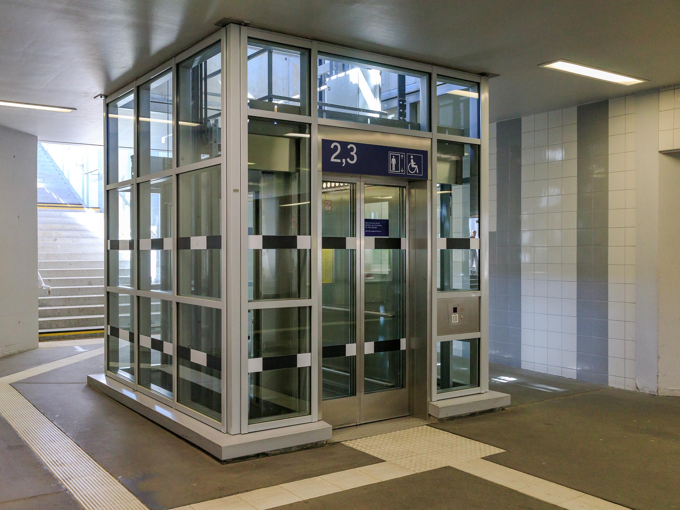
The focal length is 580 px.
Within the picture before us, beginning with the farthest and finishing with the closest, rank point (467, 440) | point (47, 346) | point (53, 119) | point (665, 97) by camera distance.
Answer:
point (47, 346), point (53, 119), point (665, 97), point (467, 440)

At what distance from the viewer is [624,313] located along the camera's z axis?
6.79 meters

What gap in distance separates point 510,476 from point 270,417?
73.4 inches

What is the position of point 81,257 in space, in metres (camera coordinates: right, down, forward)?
(-6.12, 0.05, 13.76)

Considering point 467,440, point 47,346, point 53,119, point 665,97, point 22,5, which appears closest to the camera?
point 22,5

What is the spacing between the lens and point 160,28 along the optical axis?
14.8ft

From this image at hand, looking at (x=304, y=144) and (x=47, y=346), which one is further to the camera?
(x=47, y=346)

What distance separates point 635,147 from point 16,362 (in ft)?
28.2

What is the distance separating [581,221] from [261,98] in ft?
14.9

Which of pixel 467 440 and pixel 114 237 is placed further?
pixel 114 237

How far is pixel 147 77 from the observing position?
5.77 metres

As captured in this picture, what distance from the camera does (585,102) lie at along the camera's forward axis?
23.2 feet

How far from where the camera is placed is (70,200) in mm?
17409

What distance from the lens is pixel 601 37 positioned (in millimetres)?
4796

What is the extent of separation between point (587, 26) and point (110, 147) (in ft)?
16.7

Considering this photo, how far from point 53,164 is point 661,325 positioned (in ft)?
55.3

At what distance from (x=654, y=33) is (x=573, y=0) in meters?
1.13

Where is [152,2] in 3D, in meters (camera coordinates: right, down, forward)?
(-1.28, -1.74, 3.99)

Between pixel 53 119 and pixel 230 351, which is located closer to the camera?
pixel 230 351

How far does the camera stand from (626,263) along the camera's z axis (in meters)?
6.79

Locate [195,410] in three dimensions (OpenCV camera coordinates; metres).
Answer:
(-1.25, 1.34, 5.01)

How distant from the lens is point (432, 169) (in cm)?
550

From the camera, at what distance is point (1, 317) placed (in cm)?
868
